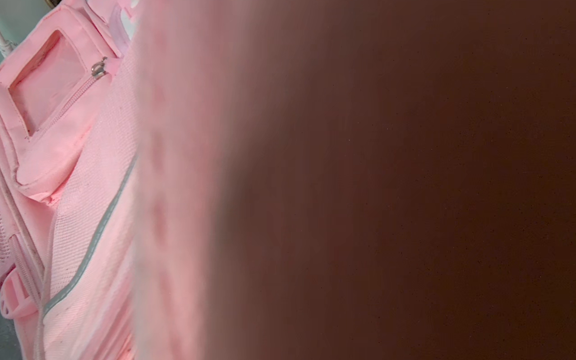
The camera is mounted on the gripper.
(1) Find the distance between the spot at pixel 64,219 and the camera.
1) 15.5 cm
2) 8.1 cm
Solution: 1) 15.5 cm
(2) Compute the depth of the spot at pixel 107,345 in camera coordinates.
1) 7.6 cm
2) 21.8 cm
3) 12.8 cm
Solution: 3) 12.8 cm
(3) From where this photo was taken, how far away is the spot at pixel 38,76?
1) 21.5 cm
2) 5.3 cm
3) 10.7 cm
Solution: 1) 21.5 cm
